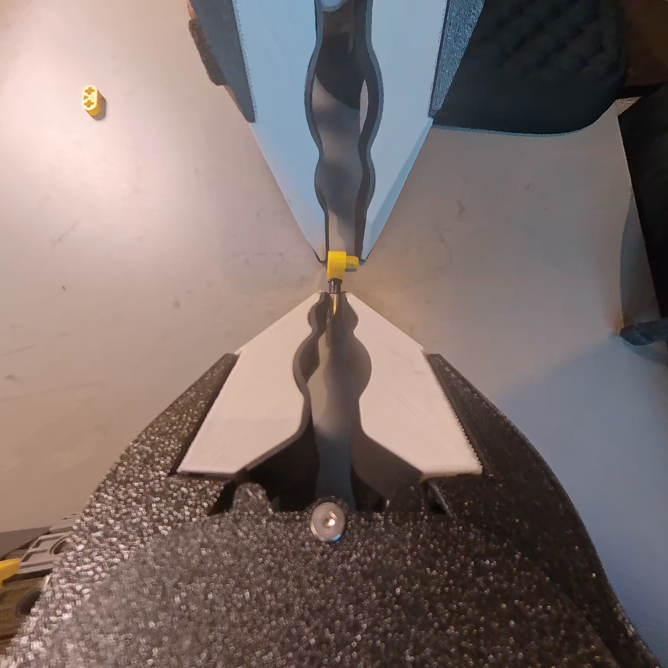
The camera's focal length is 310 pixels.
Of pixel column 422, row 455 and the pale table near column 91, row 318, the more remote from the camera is the pale table near column 91, row 318.
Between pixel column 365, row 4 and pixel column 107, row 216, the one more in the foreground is pixel column 365, row 4.
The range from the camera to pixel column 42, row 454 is 13.5 cm.
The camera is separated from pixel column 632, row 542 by 14.2 cm.
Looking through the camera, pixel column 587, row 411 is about 15.2 cm away.
